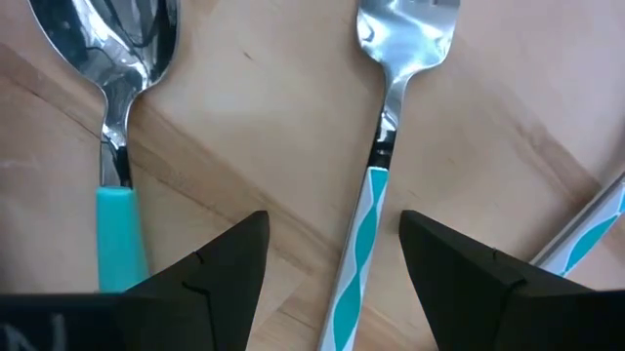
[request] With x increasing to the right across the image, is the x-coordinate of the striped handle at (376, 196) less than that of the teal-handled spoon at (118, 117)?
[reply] no
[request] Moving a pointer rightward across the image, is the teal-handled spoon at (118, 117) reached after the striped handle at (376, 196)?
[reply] no
